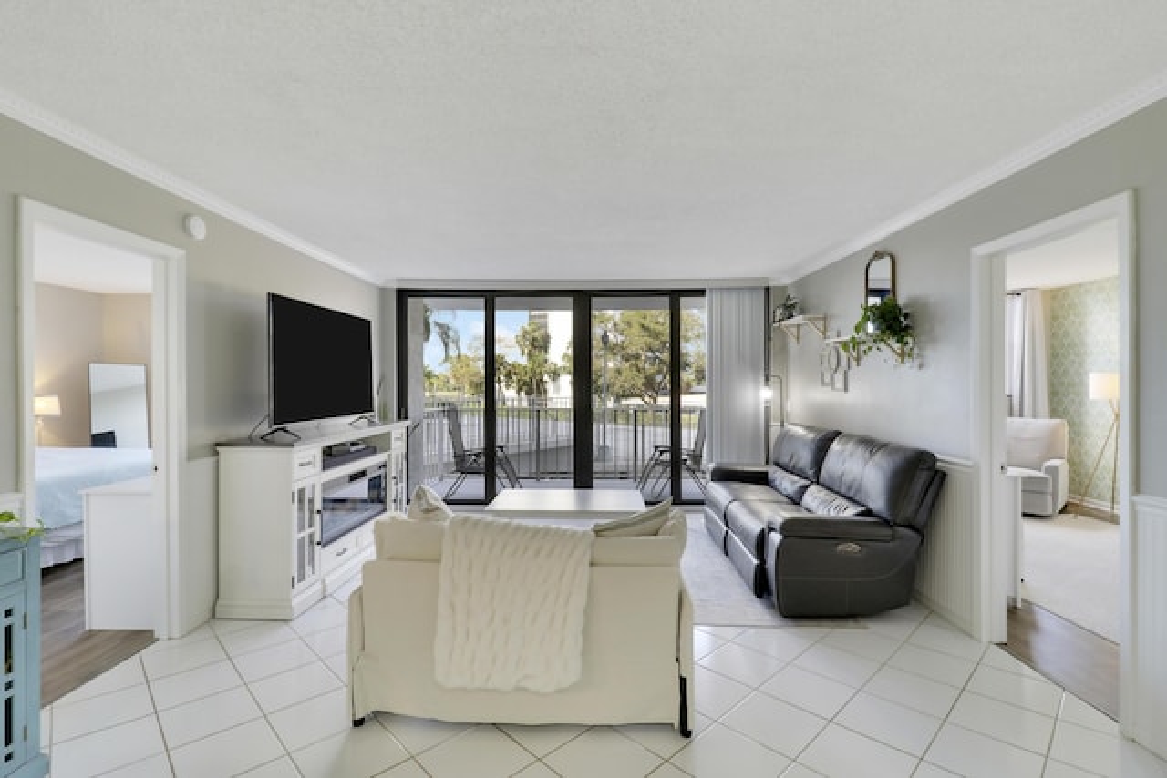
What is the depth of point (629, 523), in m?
2.119
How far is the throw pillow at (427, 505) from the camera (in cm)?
225.8
